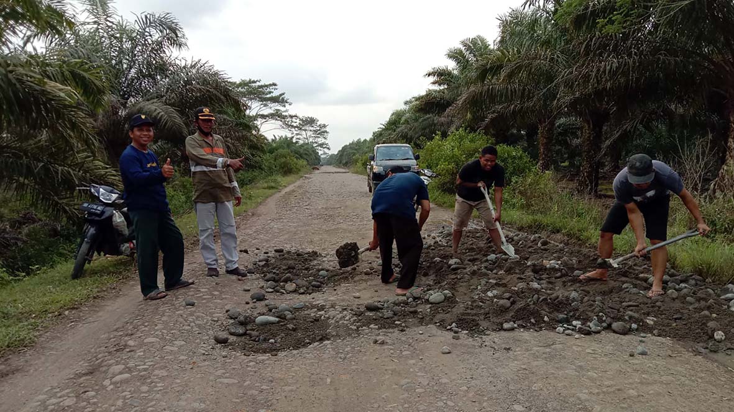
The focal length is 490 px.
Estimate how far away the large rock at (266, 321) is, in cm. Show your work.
Opposite edges: (254, 322), (280, 319)
Physical size ~ 21.8 cm
Size in pixels = sqrt((280 - 254)**2 + (322 - 319)**2) = 26 px
Depth = focal length * physical size / size in pixels = 490 * 21.8 / 26 = 410.8 cm
